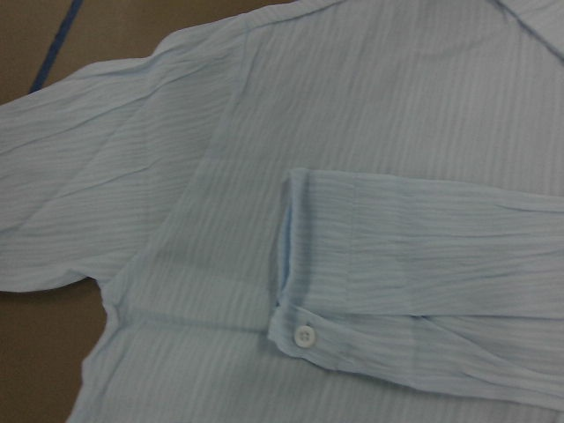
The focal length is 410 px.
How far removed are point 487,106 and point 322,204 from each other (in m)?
0.124

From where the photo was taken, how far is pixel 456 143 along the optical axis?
0.850 ft

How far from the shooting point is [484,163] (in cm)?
25.3

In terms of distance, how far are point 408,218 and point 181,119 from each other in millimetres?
174

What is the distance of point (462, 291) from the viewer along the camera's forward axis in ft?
0.756

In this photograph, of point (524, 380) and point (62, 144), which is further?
point (62, 144)

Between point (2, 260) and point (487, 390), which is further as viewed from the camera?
point (2, 260)

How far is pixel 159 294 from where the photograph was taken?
0.258 m

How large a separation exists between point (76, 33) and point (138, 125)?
11.4 cm

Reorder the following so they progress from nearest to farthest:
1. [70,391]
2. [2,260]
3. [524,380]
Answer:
[524,380] → [70,391] → [2,260]

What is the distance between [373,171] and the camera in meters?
0.262

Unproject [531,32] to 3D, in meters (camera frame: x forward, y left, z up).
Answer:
(0.271, -0.166, 0.119)

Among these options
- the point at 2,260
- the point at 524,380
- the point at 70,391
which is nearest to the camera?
the point at 524,380

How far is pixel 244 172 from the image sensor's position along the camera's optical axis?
0.912ft

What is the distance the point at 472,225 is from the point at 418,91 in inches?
3.79

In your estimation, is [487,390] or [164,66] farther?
[164,66]

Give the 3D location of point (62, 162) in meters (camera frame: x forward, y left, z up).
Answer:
(0.305, 0.166, 0.036)

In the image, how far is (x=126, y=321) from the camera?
0.259 m

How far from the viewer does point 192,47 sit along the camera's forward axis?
0.315 meters

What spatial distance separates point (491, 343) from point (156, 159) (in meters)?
0.242

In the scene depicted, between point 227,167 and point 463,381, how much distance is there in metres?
0.192

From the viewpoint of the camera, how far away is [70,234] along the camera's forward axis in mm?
287

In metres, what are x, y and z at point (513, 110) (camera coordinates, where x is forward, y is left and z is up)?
(0.258, -0.146, 0.063)
